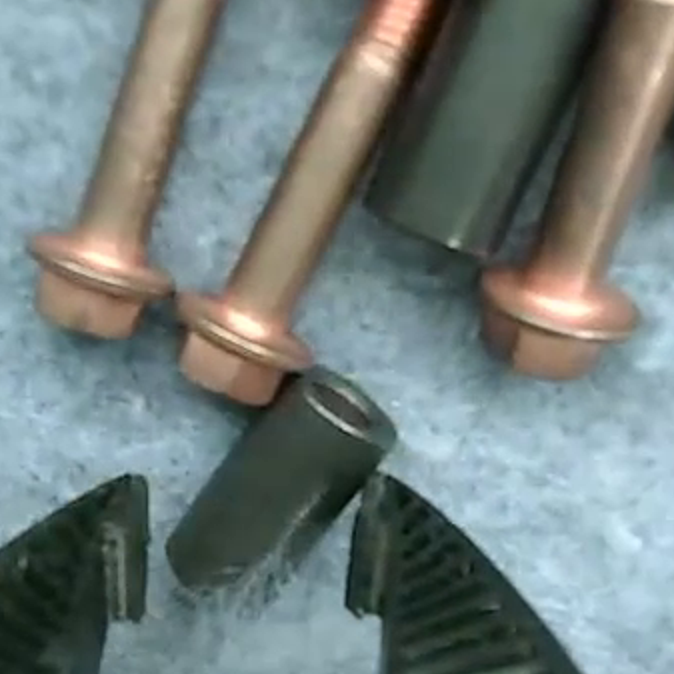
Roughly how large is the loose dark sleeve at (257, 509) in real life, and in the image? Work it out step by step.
Physical size ≈ 3.5 cm
Edges: (189, 588), (361, 390)
Size in the image = √((361 - 189)² + (588 - 390)²) = 262 px
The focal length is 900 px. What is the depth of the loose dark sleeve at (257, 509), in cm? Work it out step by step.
Distance from the camera = focal length · physical size / size in the image = 900 · 3.5 / 262 = 12.0 cm
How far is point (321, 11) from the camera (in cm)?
11.5
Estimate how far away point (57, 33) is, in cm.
12.0
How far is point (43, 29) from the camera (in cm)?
12.0
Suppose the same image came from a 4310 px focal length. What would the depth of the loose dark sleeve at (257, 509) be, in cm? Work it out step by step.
Distance from the camera = focal length · physical size / size in the image = 4310 · 3.5 / 262 = 57.6 cm
